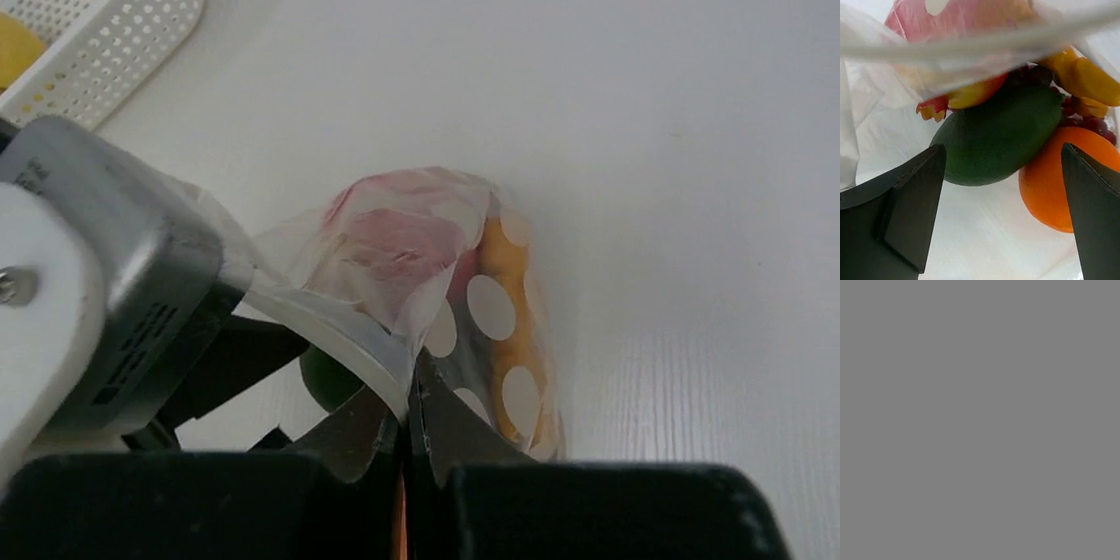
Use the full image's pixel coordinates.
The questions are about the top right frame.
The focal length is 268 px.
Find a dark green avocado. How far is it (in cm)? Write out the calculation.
Location: (997, 137)
Edge pixels: (983, 103), (1024, 165)
Span in pixels = √((1024 − 983)² + (165 − 103)²) = 74 px
True span ≈ 4.7 cm
Depth = focal length × true span ÷ span in pixels = 268 × 4.7 ÷ 74 = 17.0 cm
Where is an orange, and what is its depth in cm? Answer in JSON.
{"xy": [1045, 181], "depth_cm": 17.0}
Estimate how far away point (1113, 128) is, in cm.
26.0
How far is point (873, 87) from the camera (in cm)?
23.4
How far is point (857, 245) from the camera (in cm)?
6.3
